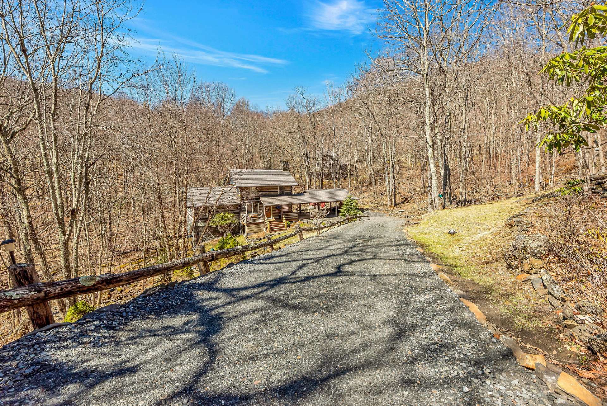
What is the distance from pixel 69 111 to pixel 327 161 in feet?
113

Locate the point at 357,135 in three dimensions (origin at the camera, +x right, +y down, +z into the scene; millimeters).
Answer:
(9509, -11990, 40094)

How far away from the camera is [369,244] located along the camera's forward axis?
9.40 meters

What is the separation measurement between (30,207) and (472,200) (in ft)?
85.4

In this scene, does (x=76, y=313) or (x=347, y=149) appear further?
(x=347, y=149)

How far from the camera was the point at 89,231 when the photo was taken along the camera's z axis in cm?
1431

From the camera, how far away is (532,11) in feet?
19.3

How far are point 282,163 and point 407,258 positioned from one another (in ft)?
84.7

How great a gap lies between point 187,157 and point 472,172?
2613 cm

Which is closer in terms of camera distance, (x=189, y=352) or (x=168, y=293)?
(x=189, y=352)

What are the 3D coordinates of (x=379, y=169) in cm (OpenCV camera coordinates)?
(1233, -541, 3672)

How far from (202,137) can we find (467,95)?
64.6 ft

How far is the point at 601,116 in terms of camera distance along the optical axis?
9.53ft

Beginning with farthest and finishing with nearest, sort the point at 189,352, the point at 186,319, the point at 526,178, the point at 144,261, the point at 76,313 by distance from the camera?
the point at 526,178 > the point at 144,261 > the point at 76,313 > the point at 186,319 > the point at 189,352

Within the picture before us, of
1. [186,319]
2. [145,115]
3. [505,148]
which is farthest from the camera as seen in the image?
[505,148]

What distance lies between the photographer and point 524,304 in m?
4.03

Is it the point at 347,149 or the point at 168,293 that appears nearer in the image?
the point at 168,293

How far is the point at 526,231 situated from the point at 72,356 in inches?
399

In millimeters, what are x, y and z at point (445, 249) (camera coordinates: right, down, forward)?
(4920, 1602, 7887)

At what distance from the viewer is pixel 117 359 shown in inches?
132

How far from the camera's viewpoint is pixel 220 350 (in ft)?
11.3

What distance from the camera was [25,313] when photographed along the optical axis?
8.59 m

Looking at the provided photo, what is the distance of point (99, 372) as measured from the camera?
3.11 meters
